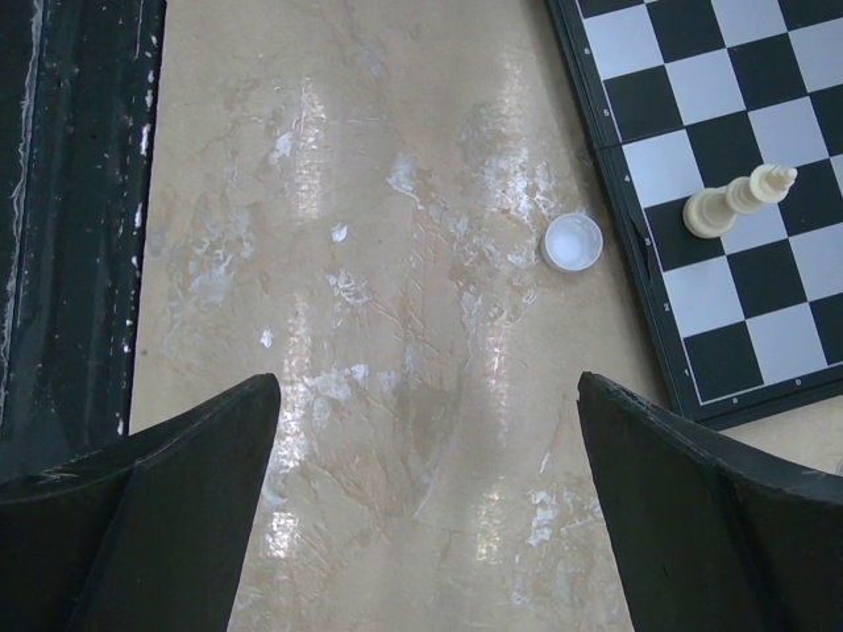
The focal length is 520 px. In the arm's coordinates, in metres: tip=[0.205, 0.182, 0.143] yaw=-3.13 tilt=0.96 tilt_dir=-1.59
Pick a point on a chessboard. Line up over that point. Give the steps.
Chessboard: at (701, 91)
Going straight down, the gripper lands at: (420, 376)
Gap right in the image ≈ 0.150 m
Gap up in the image ≈ 0.152 m
Image right, in the arm's axes = (cos(yaw), sin(yaw)) = (cos(-3.13), sin(-3.13)) = (-1.000, -0.012)
Image up, in the arm's axes = (-sin(yaw), cos(yaw)) = (0.012, -1.000)
Move = gap right · image right + gap up · image up = 0.150 · (-1.000, -0.012) + 0.152 · (0.012, -1.000) = (-0.148, -0.154) m
Goal = tip + move = (0.205, 0.182) + (-0.148, -0.154) = (0.057, 0.028) m
Length of the move = √((-0.148)² + (-0.154)²) = 0.214 m
Already lined up (within 0.02 m)? 0.214 ≥ 0.02, so no
